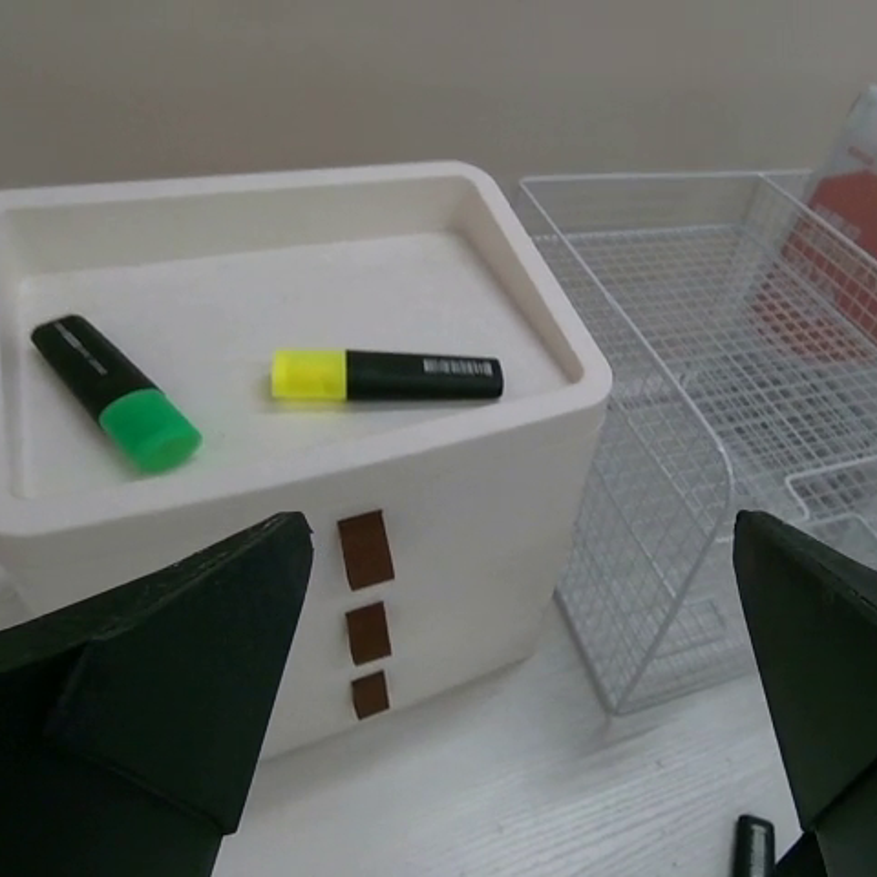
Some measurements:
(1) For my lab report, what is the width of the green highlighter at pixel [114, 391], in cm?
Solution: 2.6 centimetres
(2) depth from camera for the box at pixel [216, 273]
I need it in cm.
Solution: 37.8 centimetres
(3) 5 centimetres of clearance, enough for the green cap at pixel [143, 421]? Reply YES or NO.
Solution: YES
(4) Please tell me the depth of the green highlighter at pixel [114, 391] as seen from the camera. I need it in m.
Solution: 0.290 metres
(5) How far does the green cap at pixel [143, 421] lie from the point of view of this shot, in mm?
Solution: 282 millimetres
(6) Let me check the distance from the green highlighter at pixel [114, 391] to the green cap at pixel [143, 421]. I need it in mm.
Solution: 23 millimetres
